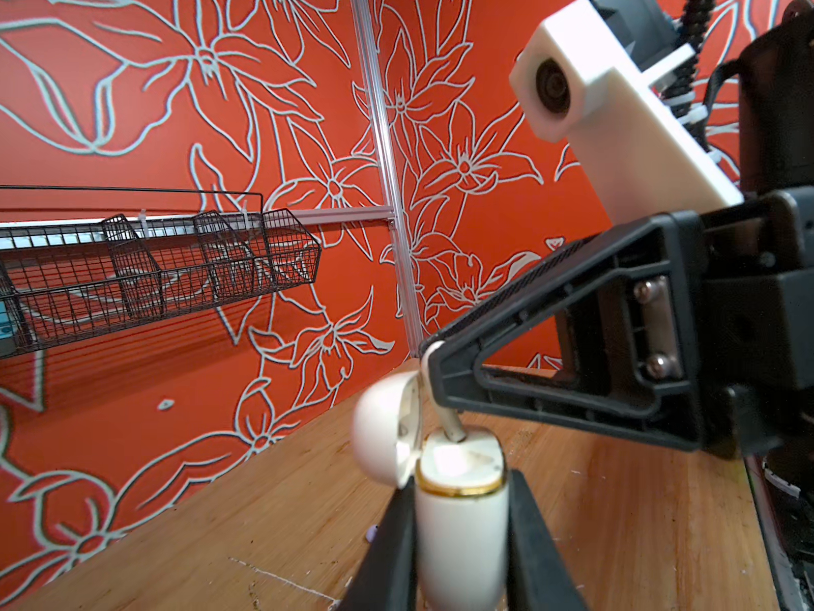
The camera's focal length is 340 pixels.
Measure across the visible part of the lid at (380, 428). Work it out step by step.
Actual span ≈ 1.7 cm
Edge pixels: (352, 428), (421, 430)
Apparent span = √((421 - 352)² + (430 - 428)²) = 69 px
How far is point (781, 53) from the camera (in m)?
0.13
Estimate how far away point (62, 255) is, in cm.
44.3
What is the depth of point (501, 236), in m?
0.83
